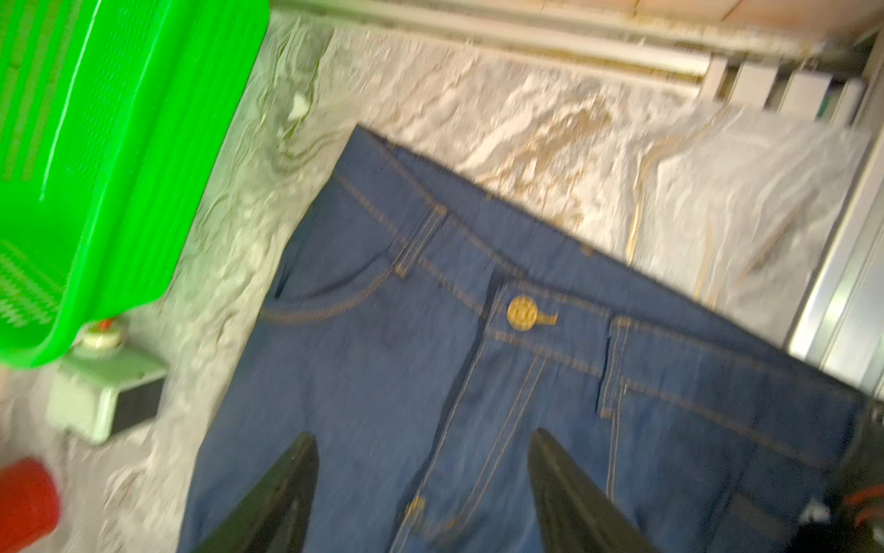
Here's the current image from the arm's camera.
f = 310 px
sideways alignment to the brass button at pixel column 521, row 312 - right: 2.8 inches
axial distance tip to the brass button at pixel column 521, row 312 - 5.3 inches
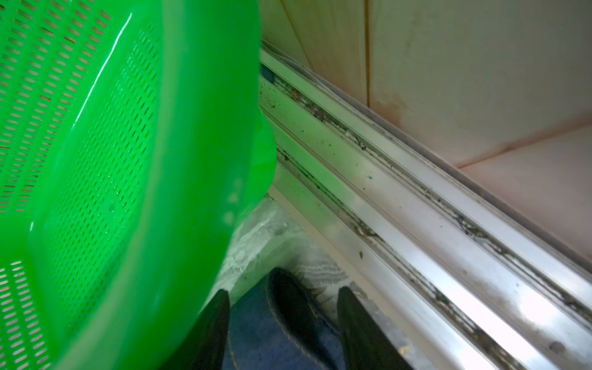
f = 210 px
sideways alignment to the green basket at pixel column 128, row 159 - left: 5.5 inches
axial distance tip to the green basket at pixel column 128, row 159 - 4.3 inches
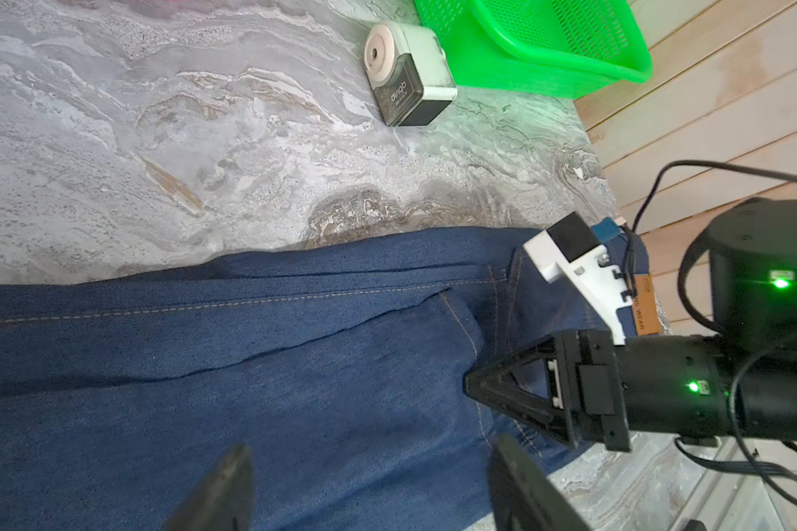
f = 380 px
sideways alignment to the denim at pixel column 192, row 373 - left: 4.2 inches
axial distance tip to the denim at pixel column 192, row 373 - 4.2 inches
